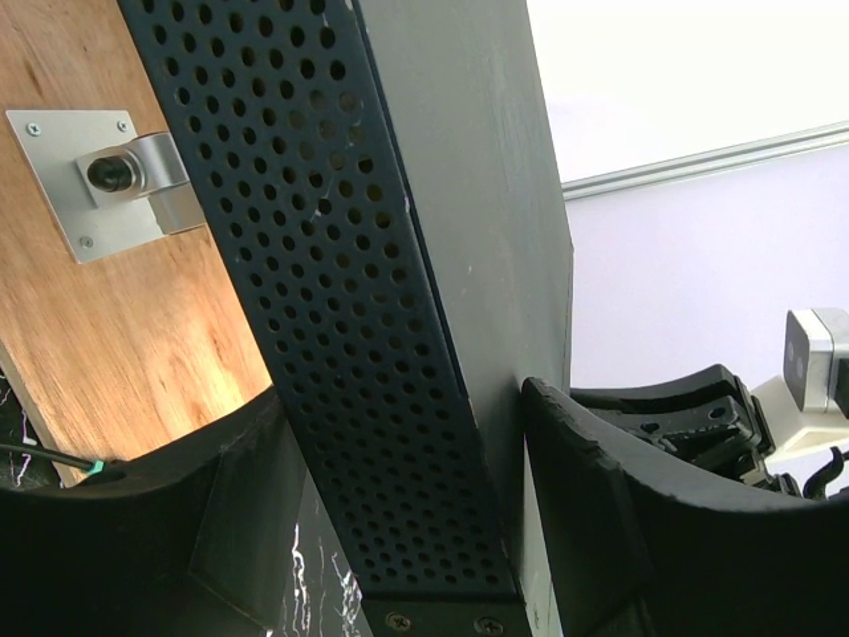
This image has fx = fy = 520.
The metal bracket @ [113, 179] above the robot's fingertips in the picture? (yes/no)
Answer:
Yes.
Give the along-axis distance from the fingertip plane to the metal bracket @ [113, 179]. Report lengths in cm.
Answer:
That'd be 20.8 cm.
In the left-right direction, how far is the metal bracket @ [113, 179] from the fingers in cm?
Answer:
Probably 20.6 cm to the left.
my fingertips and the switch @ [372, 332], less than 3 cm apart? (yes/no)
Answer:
No.
